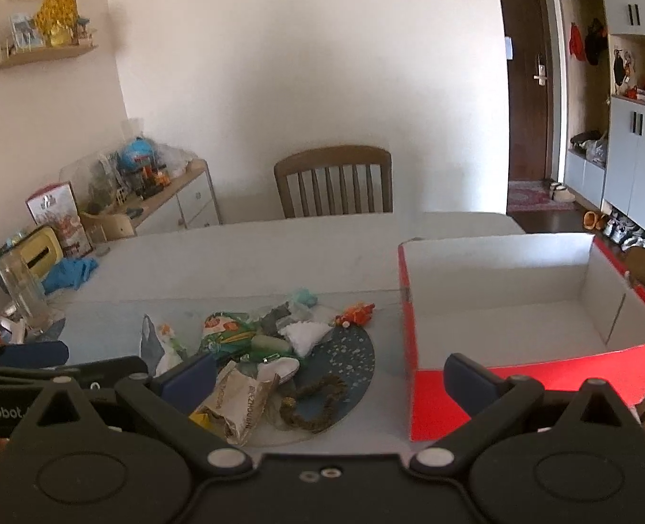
- Between the wooden chair located at (335, 180) and the orange toy located at (356, 313), which is at greater depth? Format: JSON
- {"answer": "wooden chair"}
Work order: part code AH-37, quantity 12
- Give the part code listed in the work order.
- AH-37
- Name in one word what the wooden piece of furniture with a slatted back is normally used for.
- Sitting
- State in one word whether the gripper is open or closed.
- Open
- Less than 490 mm between the lens and point (248, 433)? Format: JSON
- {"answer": true}
- What distance is the open red box located at (555, 338) from the camera at? (Unit: mm) Format: JSON
- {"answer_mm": 375}
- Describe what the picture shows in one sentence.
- Black robot grippers are in front of a white table holding a pile of small mixed items and an open red and white box, with a wooden chair against the far wall.
